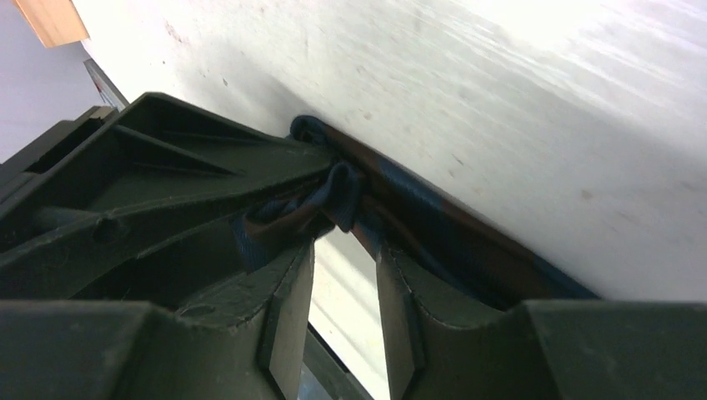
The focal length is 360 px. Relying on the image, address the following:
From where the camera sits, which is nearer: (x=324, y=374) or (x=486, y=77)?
(x=486, y=77)

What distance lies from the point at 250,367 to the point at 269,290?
0.091 feet

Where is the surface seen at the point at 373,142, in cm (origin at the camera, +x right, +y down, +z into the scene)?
(0.8, -2.1, 13.1)

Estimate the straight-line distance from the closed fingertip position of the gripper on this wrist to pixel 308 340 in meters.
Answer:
0.289

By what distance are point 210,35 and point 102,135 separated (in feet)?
0.311

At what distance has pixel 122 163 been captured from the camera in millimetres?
132

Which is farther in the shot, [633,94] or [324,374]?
[324,374]

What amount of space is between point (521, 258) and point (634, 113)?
4.8 centimetres

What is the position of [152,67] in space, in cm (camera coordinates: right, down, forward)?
(-17.7, -11.7, 31.9)

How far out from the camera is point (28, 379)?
29mm

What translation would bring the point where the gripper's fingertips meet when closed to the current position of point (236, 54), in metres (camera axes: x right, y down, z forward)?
(-0.054, -0.091, 0.030)

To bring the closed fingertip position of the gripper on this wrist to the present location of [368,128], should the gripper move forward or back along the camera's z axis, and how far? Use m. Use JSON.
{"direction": "back", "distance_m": 0.020}

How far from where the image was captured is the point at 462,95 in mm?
93

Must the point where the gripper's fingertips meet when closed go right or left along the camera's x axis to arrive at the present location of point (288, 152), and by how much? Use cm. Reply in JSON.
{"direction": "left", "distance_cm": 2.2}

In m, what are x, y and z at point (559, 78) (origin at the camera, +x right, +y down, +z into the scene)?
(0.043, -0.025, 0.074)

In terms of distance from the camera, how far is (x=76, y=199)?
115 millimetres

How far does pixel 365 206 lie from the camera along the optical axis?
14.3 cm

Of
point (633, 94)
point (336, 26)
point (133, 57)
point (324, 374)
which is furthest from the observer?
point (324, 374)

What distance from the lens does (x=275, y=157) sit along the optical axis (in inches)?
5.57

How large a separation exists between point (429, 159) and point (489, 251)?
0.033m

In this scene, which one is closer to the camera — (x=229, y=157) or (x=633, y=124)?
(x=633, y=124)

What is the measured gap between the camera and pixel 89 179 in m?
0.119

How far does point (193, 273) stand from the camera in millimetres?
149

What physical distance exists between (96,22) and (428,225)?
0.483 metres

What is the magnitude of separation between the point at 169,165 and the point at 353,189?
6.9 cm

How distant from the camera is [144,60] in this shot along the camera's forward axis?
32.6 centimetres

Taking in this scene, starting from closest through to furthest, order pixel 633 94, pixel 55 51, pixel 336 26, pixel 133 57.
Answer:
1. pixel 633 94
2. pixel 336 26
3. pixel 133 57
4. pixel 55 51
